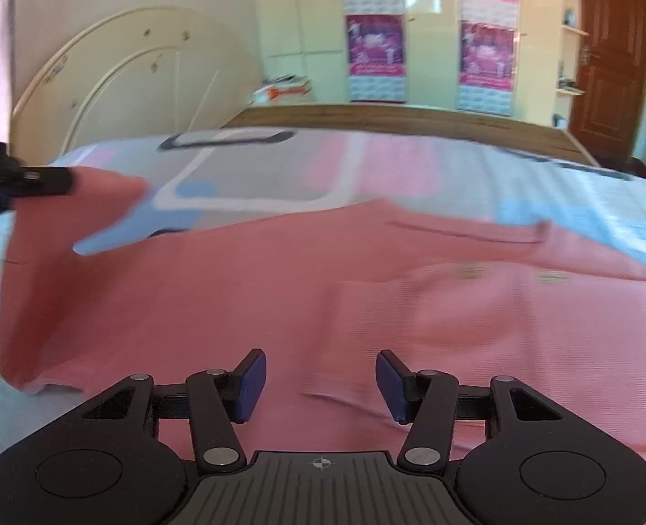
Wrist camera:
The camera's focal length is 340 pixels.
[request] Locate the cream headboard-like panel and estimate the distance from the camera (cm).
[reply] column 138, row 76, 104.9 cm
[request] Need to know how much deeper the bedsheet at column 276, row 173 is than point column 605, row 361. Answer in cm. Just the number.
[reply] 23.7
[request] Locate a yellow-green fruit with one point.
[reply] can't see any yellow-green fruit
